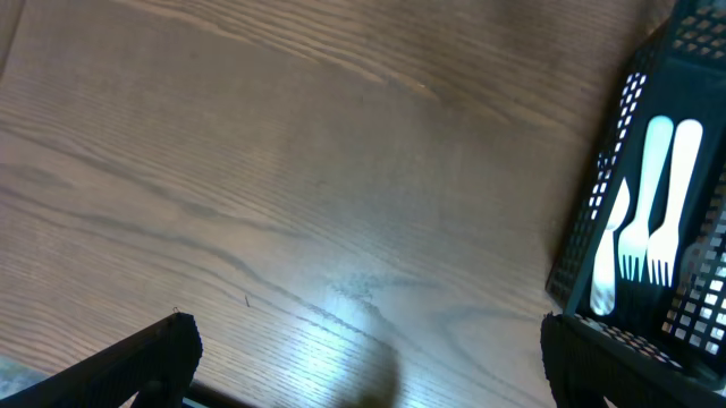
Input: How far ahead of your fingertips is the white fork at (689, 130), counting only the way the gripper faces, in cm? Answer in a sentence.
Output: The white fork at (689, 130) is 27.5 centimeters ahead.
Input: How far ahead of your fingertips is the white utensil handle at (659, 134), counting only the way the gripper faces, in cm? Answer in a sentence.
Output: The white utensil handle at (659, 134) is 27.5 centimeters ahead.
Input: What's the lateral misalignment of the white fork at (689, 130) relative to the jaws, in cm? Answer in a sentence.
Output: It comes to 31.0 centimeters right.
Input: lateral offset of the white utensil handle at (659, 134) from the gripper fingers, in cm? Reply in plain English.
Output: 28.3 centimeters right to line up with the white utensil handle at (659, 134).
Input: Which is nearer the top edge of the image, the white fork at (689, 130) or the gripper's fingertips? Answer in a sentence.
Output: The white fork at (689, 130) is closer to the top edge than the gripper's fingertips.
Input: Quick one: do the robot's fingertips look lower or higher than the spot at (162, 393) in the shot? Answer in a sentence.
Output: The robot's fingertips are higher in the shot.
